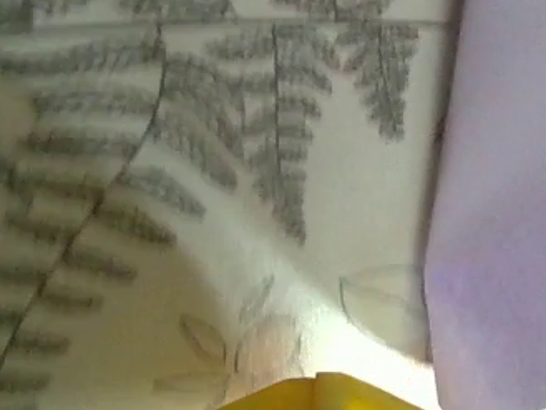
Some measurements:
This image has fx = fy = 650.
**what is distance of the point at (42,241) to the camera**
About 6.8cm from the camera.

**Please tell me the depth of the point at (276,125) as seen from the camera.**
Roughly 7.7cm from the viewpoint.

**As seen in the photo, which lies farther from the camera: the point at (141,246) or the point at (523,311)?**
The farther one is the point at (523,311).

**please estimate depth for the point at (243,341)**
8.8cm.

